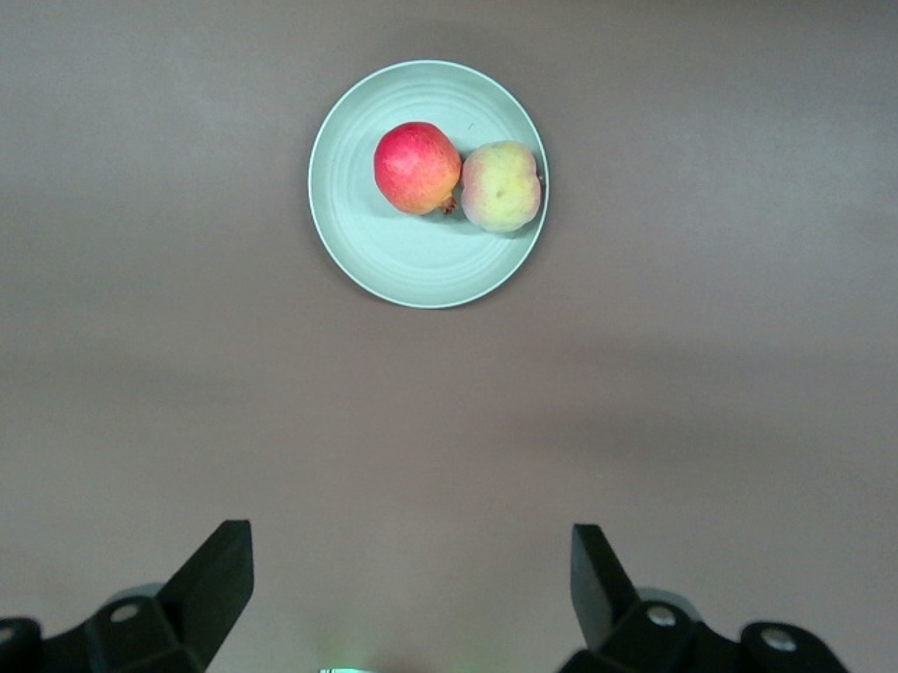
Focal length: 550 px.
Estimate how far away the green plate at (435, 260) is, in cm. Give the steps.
Actual size ≈ 22.9 cm
Edges: (428, 60), (428, 307)
Apparent size = 307 - 60 = 247 px
Distance from the camera = focal length × actual size / apparent size = 550 × 22.9 / 247 = 51.0 cm
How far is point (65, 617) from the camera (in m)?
0.642
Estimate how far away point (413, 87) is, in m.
0.503
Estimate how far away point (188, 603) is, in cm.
11.4
